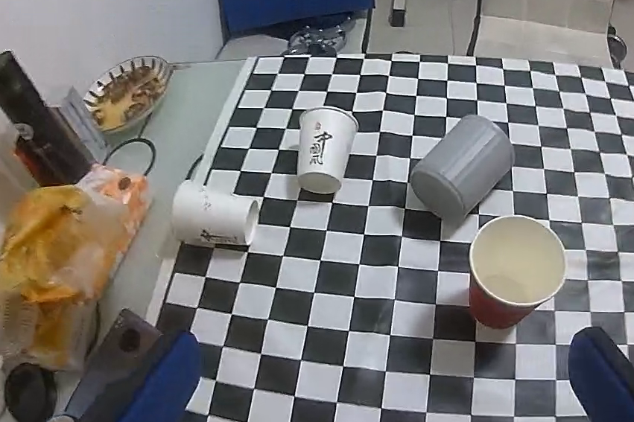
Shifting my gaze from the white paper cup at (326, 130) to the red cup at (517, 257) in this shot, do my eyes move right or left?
Right.
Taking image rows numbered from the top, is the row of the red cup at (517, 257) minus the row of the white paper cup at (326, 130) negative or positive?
Positive.
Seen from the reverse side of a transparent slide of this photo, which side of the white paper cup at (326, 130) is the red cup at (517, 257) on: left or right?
Left.
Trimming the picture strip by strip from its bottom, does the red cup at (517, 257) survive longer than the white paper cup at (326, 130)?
No.
